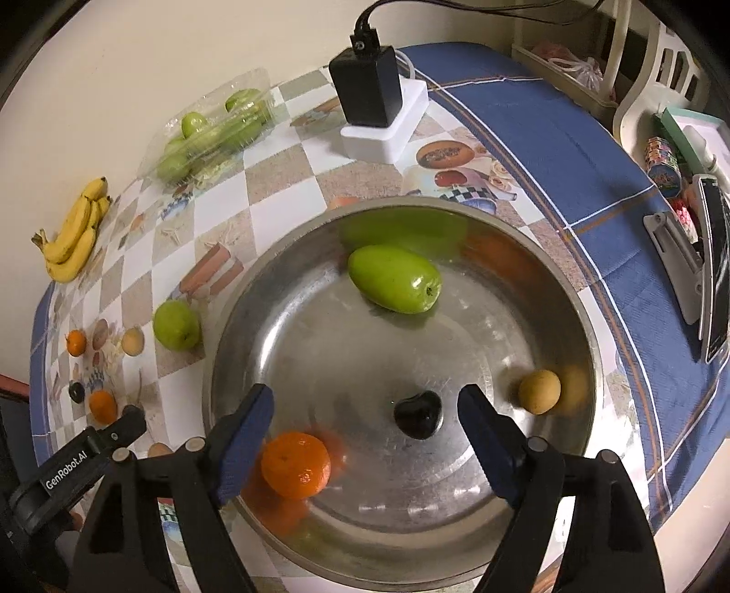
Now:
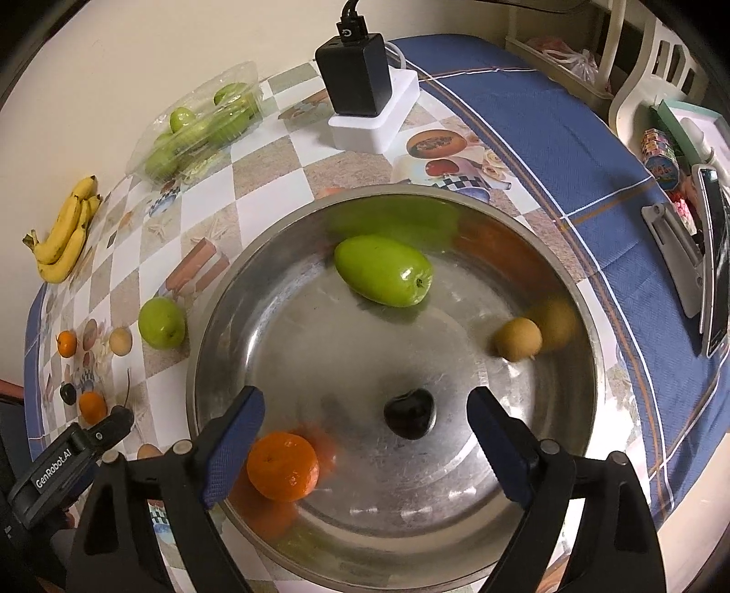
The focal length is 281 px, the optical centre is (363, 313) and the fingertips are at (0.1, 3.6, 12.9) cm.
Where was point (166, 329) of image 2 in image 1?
[181, 331]
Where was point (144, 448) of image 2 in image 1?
[155, 447]
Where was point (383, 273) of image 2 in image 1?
[394, 281]
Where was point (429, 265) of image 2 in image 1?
[438, 274]
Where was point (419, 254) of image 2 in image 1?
[428, 263]
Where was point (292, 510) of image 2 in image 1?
[303, 507]
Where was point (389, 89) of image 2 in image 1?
[400, 100]
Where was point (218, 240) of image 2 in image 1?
[232, 245]
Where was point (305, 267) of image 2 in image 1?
[319, 274]
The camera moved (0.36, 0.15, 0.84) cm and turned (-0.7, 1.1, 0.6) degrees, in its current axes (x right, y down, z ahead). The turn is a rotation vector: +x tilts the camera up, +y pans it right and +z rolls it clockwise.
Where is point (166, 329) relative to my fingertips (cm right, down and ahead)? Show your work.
Match in image 1: (181, 331)
Lens distortion: too large to triangulate
Depth ≈ 16.5 cm
Right of the camera ≈ -14.1 cm
Down from the camera ≈ 1.1 cm
Offset = (right, down, depth) − fingertips = (-14.1, 1.1, 16.5) − (0.1, 3.6, 12.9) = (-14.2, -2.5, 3.6) cm
Between the fingers? no
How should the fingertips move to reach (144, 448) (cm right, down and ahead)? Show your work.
Match in image 1: (155, 447)
Lens distortion: too large to triangulate
Depth ≈ 17.1 cm
Right of the camera ≈ -19.6 cm
Down from the camera ≈ 12.0 cm
Offset = (right, down, depth) − fingertips = (-19.6, 12.0, 17.1) − (0.1, 3.6, 12.9) = (-19.7, 8.4, 4.2) cm
Between the fingers? no
